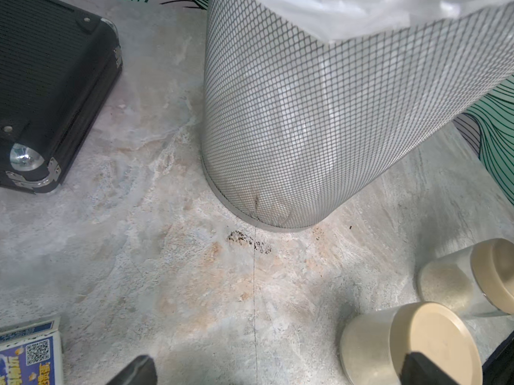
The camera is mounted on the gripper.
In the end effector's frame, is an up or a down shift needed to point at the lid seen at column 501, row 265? Down.
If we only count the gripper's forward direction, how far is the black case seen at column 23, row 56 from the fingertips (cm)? 22.0 cm.
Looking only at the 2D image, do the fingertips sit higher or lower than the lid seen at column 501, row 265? Lower.
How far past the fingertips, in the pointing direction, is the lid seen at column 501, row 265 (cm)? 18.1 cm.
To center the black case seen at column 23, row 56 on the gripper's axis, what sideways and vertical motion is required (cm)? Left: 24.6 cm, then up: 11.0 cm.
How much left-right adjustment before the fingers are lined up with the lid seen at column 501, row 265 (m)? Right: 0.265 m.
